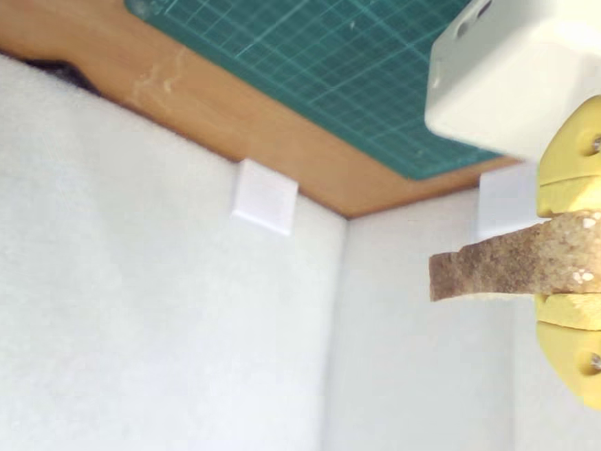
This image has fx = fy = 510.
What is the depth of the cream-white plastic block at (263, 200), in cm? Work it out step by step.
Real span: about 6.1 cm
Edges: (255, 223), (275, 171)
Apparent span = sqrt((275 - 255)^2 + (223 - 171)^2) = 56 px
Distance = focal length * real span / apparent span = 510 * 6.1 / 56 = 55.6 cm
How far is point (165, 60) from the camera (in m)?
0.405
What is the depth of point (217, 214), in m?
0.521
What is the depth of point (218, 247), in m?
0.519
